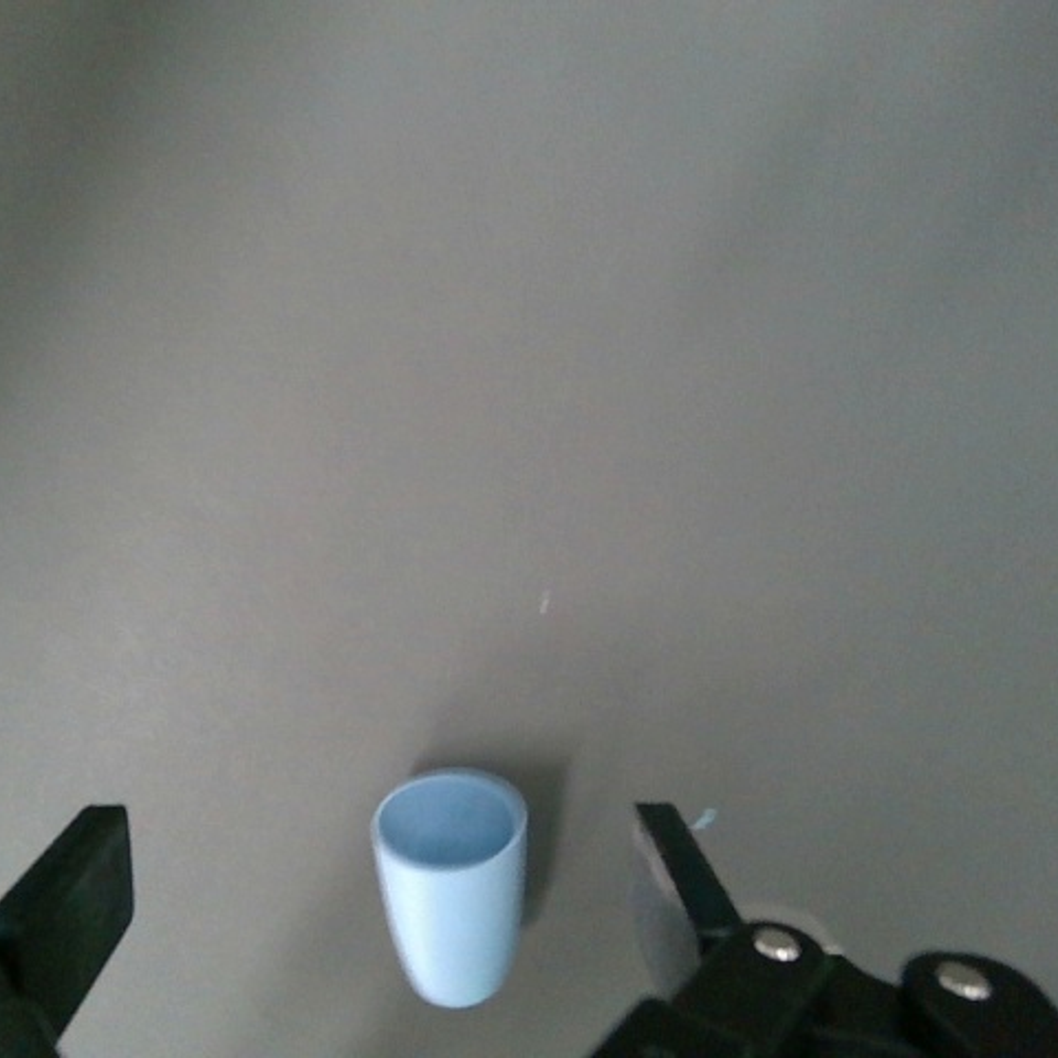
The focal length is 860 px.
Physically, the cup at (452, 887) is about 13 centimetres in length.
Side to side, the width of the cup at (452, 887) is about 8 centimetres.
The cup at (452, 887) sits 42 centimetres from the camera.
